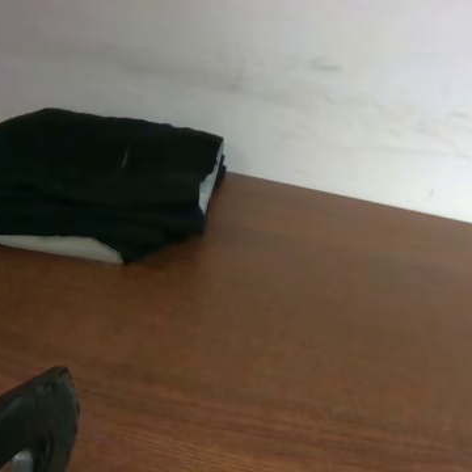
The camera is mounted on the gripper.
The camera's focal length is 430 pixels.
1. what depth is the dark garment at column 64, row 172 at
From the lens, the dark garment is about 42.3 cm away.
2. If I wanted my jaws lined up with the dark garment, how far would I slide sideways?
The left-right offset of the dark garment with respect to the end effector is 22.1 cm to the left.
